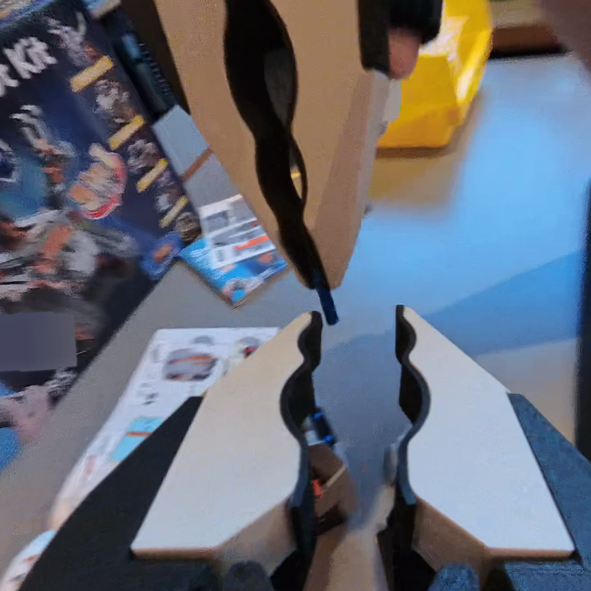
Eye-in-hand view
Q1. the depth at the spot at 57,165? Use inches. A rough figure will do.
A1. The spot at 57,165 is at a depth of 15 inches.

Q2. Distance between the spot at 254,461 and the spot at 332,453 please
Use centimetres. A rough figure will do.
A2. Between the spot at 254,461 and the spot at 332,453, the distance is 12 centimetres.

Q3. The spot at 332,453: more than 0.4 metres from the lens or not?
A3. no

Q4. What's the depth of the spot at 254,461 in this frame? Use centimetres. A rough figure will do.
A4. The distance between the lens and the spot at 254,461 is 8 centimetres.

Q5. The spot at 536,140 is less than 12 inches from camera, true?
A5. no

